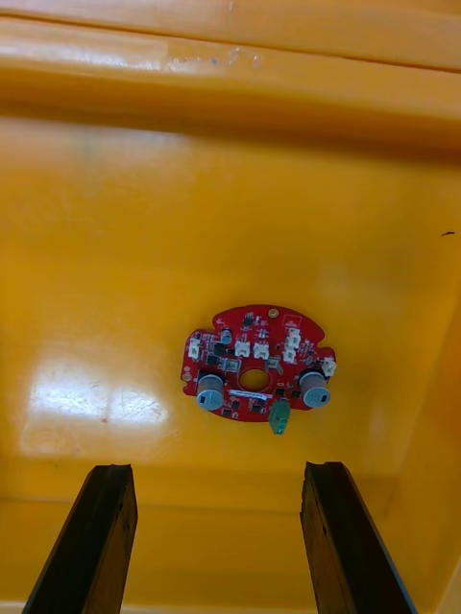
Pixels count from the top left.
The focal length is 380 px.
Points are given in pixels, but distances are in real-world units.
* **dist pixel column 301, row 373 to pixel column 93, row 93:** 18.1 cm
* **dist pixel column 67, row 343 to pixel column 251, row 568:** 19.2 cm
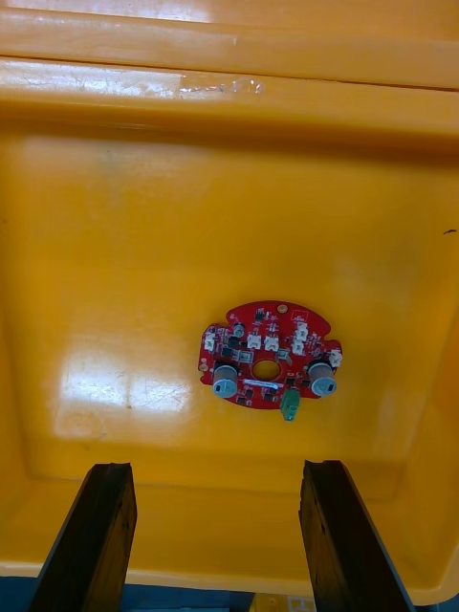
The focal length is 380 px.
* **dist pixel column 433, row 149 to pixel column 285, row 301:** 11.6 cm
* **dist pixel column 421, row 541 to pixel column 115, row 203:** 31.3 cm
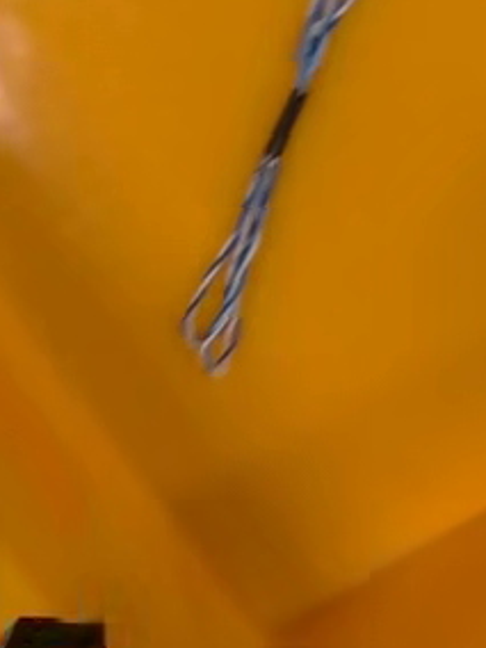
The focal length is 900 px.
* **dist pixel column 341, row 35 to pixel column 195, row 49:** 3.7 cm
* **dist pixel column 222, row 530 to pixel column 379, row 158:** 11.6 cm
